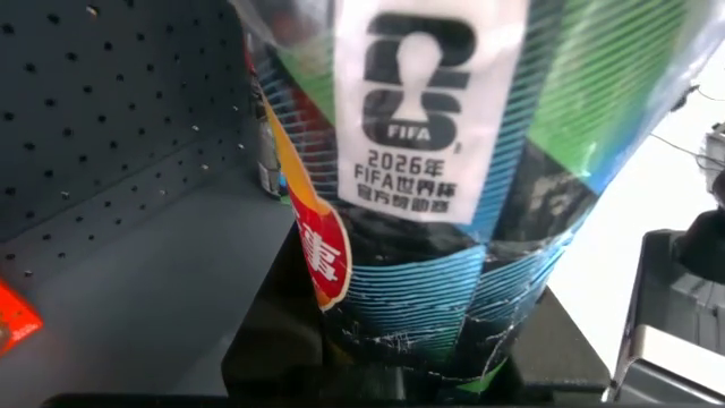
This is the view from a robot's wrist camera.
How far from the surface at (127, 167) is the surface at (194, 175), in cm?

7.2 centimetres

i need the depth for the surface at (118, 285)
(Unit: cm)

30.8 centimetres

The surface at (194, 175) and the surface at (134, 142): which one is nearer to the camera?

the surface at (134, 142)

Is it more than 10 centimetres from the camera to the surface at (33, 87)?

yes

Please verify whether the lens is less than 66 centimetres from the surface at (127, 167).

yes

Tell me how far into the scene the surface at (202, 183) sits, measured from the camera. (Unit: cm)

40.3 centimetres

